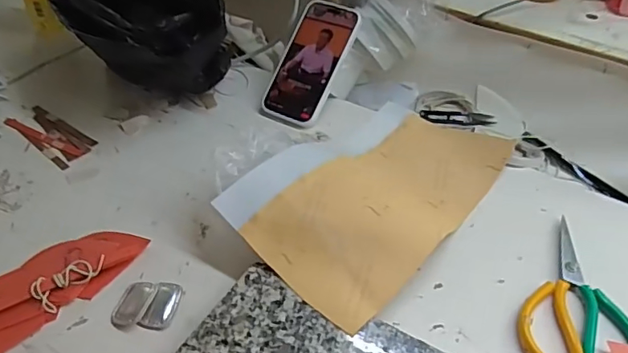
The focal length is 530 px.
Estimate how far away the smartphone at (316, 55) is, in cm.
70.6
